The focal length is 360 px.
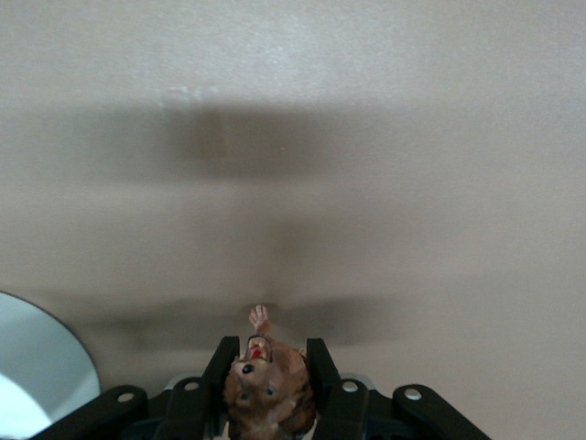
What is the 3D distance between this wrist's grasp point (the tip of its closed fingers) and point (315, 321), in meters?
0.031

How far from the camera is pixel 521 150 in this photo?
16.4 centimetres

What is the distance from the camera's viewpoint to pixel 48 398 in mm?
147

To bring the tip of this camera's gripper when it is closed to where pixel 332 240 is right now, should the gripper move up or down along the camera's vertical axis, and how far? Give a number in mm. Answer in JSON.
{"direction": "up", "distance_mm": 54}

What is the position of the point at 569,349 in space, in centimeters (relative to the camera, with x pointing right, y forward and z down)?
(16.0, 20.7, 7.4)

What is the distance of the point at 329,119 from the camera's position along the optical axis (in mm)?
151

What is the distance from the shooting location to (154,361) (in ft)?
0.601

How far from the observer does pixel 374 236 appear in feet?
0.561

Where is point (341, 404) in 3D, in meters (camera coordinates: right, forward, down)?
(0.014, 0.106, 0.054)

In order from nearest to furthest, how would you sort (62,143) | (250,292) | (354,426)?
(354,426) → (62,143) → (250,292)

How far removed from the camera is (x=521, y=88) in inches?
6.07

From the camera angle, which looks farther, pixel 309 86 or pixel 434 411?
pixel 309 86

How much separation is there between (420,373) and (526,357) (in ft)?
0.208

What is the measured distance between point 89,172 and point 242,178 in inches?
2.53

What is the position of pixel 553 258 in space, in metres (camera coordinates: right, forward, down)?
(0.135, 0.185, 0.018)

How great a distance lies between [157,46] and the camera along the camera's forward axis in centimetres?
13.6

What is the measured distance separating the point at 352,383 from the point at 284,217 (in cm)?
7.6

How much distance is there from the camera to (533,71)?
0.152 meters

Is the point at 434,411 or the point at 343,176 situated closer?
the point at 434,411

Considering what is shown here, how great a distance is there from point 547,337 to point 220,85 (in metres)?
0.221

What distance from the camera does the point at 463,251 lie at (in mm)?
178

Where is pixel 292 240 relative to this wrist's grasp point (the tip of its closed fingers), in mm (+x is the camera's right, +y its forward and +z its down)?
(9, 4, -54)

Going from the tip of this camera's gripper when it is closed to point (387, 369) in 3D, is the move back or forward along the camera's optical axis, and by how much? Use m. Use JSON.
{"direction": "forward", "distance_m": 0.035}

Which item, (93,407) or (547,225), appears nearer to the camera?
(93,407)

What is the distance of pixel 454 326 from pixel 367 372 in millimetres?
54

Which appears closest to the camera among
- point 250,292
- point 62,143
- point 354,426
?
point 354,426
